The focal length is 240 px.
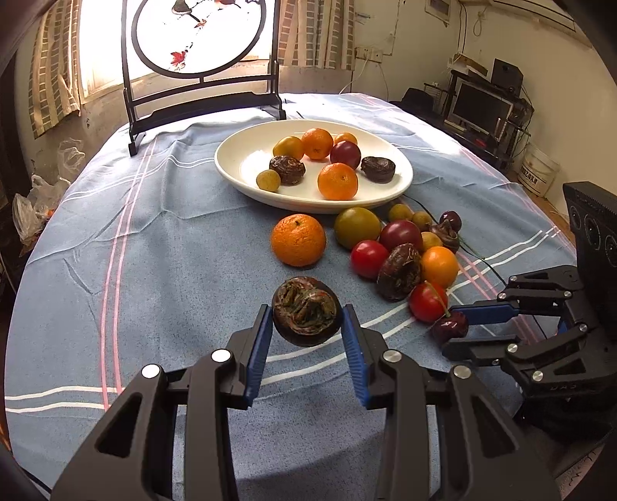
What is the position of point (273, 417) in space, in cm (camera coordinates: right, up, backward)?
(-1.9, -9.4, -11.1)

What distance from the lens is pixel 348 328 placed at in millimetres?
104

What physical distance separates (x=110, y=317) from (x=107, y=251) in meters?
0.08

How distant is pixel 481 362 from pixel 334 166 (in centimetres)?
21.8

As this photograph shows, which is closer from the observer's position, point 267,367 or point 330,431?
point 330,431

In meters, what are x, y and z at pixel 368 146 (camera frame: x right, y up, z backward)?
(0.101, 0.172, -0.346)

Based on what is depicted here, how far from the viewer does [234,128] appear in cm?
43.6

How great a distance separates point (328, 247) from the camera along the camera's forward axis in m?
0.21

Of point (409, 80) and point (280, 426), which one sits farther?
point (409, 80)

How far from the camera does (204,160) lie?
0.32m

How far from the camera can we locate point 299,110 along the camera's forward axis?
54.1 cm

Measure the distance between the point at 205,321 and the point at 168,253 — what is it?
82mm

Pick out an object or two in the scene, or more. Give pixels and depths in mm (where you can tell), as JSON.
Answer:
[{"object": "water chestnut", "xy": [306, 310]}, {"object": "plate", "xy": [239, 170], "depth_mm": 282}]

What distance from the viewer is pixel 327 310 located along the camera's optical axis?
11.2 cm

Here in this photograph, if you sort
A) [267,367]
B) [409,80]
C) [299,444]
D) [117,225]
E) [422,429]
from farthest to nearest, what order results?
[409,80], [117,225], [267,367], [299,444], [422,429]

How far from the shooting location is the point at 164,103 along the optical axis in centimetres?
84.6

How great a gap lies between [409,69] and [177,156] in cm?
160.2

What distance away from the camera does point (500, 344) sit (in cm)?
10.3
